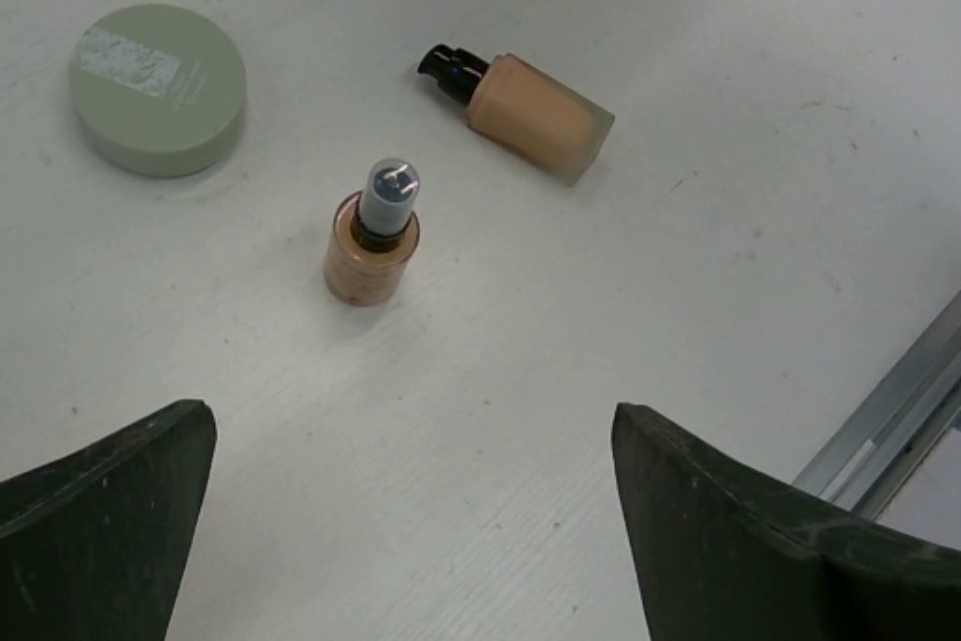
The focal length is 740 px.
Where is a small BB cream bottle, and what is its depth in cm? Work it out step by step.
Position in the image: (517, 105)
Opposite edges: (428, 54), (596, 153)
Span in pixels = sqrt((596 - 428)**2 + (153 - 54)**2) = 195 px
True span ~ 9.9 cm
Distance from the camera = focal length * true span / span in pixels = 740 * 9.9 / 195 = 37.6 cm
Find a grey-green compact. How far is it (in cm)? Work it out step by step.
Position in the image: (156, 68)
Opposite edges: (70, 90), (244, 90)
Span in pixels = 244 - 70 = 174 px
True span ~ 7.4 cm
Distance from the camera = focal length * true span / span in pixels = 740 * 7.4 / 174 = 31.5 cm
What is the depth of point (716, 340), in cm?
38.9
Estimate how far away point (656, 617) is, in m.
0.120
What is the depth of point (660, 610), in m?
0.118
